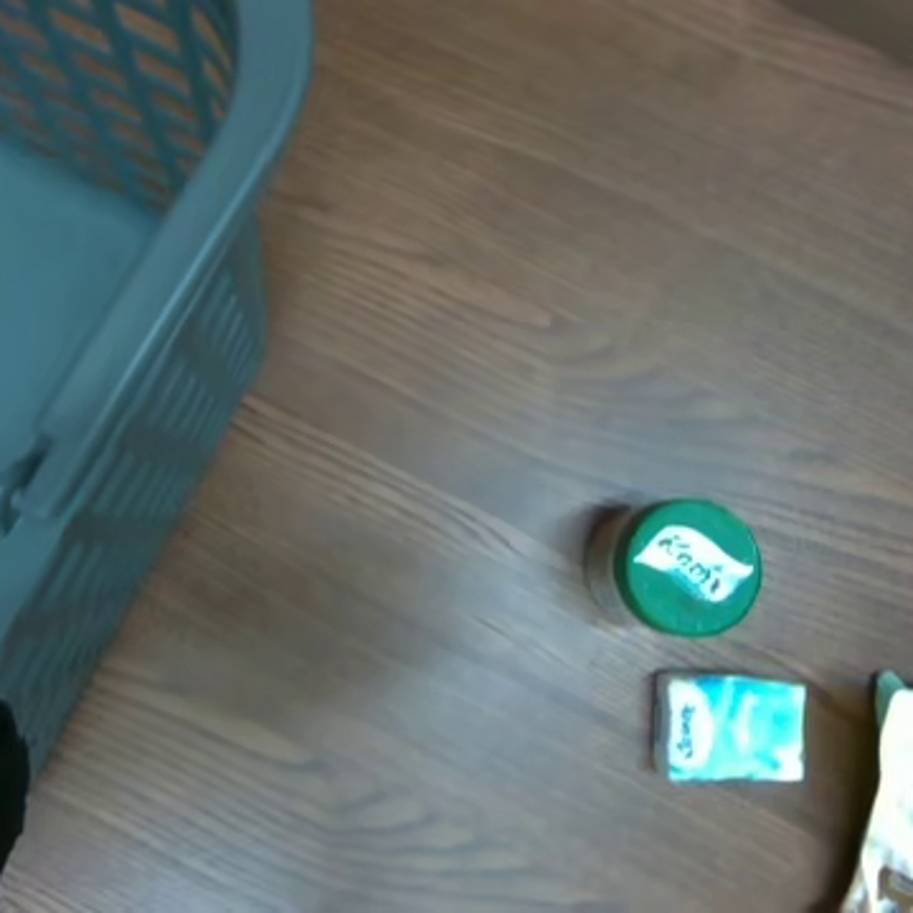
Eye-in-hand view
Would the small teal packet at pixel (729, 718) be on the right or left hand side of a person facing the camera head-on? Left
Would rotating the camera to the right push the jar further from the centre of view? No
